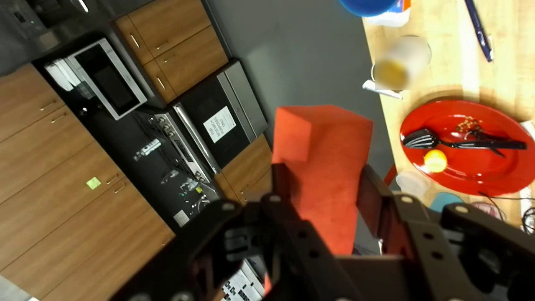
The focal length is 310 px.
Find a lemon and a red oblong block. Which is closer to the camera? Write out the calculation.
Lemon: pixel (435, 160), depth ≈ 70.2 cm
Red oblong block: pixel (330, 133), depth ≈ 14.8 cm
Compare the depths: 14.8 < 70.2
Closer to the camera: red oblong block
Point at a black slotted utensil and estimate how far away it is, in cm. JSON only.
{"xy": [419, 139], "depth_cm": 69.9}
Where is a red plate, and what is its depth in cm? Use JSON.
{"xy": [472, 169], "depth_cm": 68.3}
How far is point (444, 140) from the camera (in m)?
0.680
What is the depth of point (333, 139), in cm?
14.9
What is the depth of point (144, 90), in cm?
245.3
